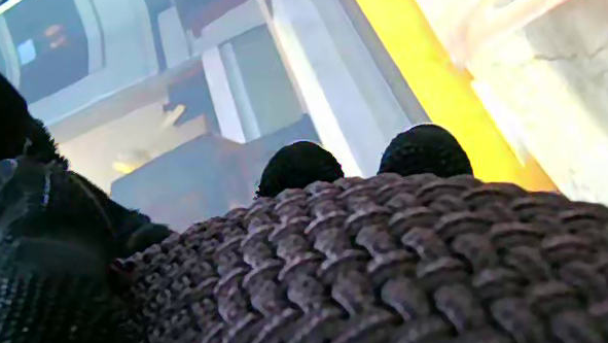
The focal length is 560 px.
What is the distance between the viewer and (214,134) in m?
0.678

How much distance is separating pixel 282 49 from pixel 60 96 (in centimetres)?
34.5

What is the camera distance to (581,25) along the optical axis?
34.6 centimetres

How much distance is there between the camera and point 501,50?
503 millimetres

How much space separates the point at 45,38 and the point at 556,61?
0.815 m

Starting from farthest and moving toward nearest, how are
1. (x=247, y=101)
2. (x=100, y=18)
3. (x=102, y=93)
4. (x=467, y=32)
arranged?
(x=100, y=18) → (x=102, y=93) → (x=247, y=101) → (x=467, y=32)

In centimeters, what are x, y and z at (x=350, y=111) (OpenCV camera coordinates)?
(5.0, -6.3, 63.8)

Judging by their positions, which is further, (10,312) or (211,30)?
(211,30)

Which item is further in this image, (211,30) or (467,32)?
(211,30)

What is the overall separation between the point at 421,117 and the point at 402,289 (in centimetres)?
55.4

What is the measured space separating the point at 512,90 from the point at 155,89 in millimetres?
461

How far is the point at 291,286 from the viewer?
7.1 centimetres

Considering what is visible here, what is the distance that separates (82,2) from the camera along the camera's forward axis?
0.952 meters

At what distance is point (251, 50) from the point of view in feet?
2.490

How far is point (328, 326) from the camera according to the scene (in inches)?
2.60

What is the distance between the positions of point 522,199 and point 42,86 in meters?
0.920

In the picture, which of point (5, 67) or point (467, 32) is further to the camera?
point (5, 67)

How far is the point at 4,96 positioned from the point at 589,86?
330 millimetres

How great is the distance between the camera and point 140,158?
0.694 m

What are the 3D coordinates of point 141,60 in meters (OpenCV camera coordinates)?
(-0.232, -0.154, 0.824)

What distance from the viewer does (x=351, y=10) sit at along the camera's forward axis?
746mm

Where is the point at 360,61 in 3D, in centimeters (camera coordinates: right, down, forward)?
(6.5, -12.5, 68.6)

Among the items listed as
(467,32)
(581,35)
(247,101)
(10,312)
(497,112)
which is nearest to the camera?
(10,312)
